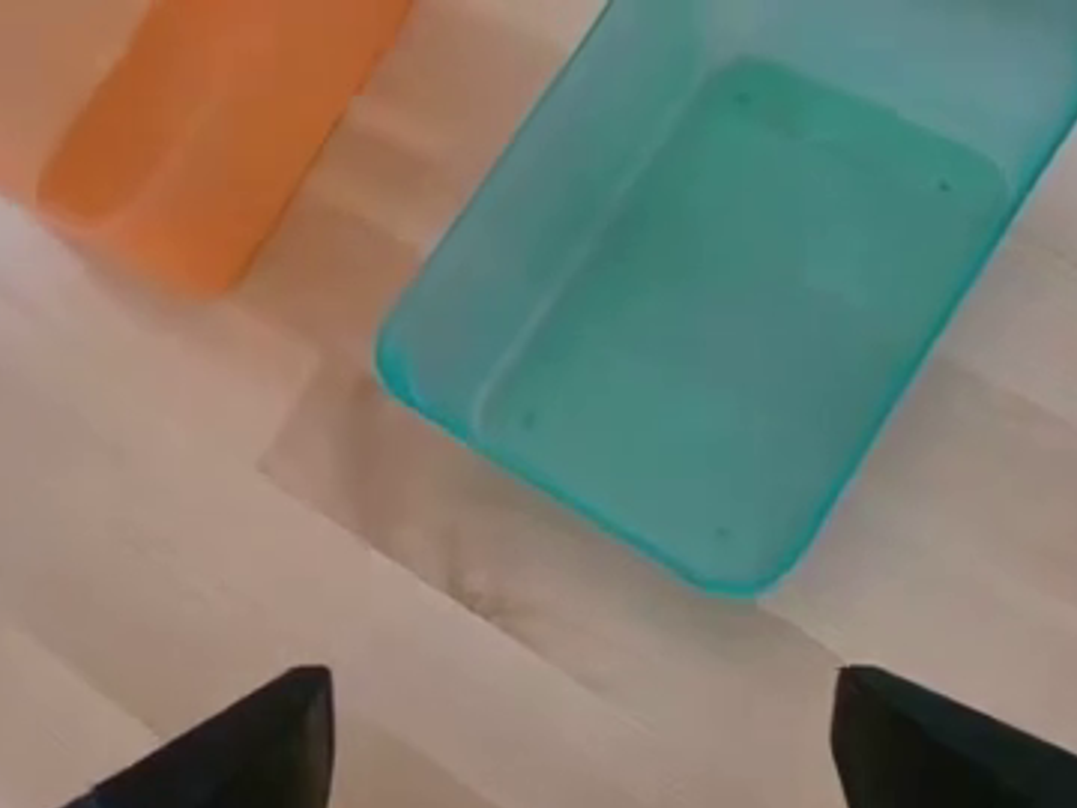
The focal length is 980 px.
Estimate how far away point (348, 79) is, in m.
0.368
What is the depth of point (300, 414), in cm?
34.8
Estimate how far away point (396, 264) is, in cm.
35.4
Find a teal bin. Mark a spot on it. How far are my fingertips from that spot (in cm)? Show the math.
Where the fingertips would meet: pixel (606, 702), depth: about 10.9 cm
Teal bin: pixel (671, 315), depth: about 32.2 cm
Ahead = object depth - fingertip depth = 32.2 - 10.9 = 21.3 cm
Right of the fingertips: about 4.2 cm
Down from the fingertips: about -9.1 cm
Distance = sqrt(ahead^2 + right^2 + down^2) = sqrt(21.3^2 + 4.2^2 + (-9.1)^2) = 23.5 cm
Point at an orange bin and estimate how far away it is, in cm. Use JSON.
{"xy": [139, 115], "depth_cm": 39.3}
